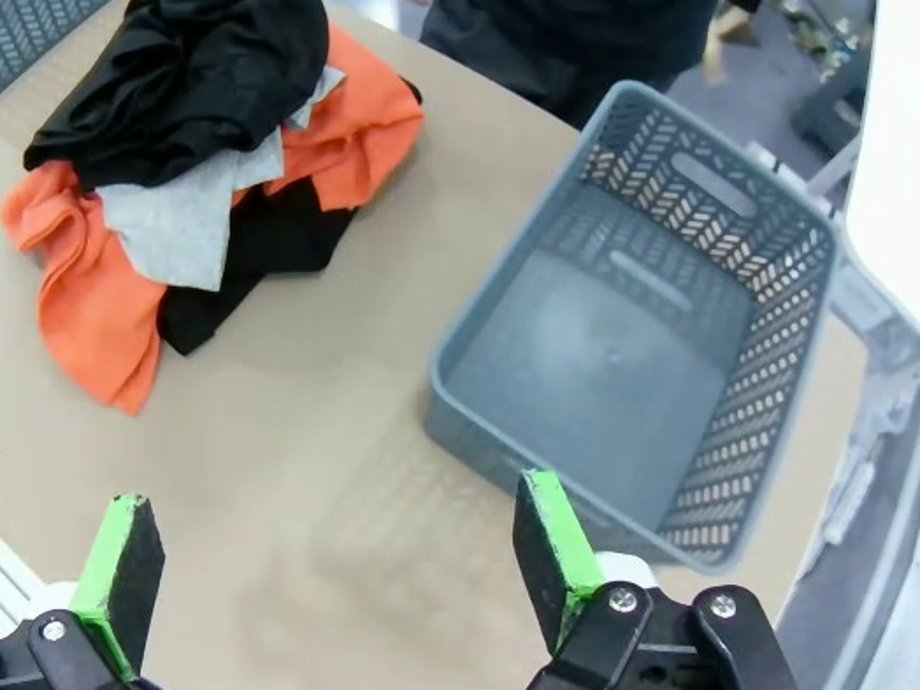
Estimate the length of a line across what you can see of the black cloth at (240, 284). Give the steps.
Physical span ≈ 15.9 cm
Endpoints: (186, 353), (314, 193)
Span in the image = √((314 - 186)² + (353 - 193)²) = 205 px
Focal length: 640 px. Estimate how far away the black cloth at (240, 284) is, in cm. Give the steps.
Depth = focal length · physical span / span in the image = 640 · 15.9 / 205 = 49.6 cm
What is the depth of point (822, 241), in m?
0.42
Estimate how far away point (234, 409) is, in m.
0.47
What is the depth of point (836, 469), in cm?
45.9
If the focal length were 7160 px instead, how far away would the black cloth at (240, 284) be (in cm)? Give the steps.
Depth = focal length · physical span / span in the image = 7160 · 15.9 / 205 = 555.3 cm
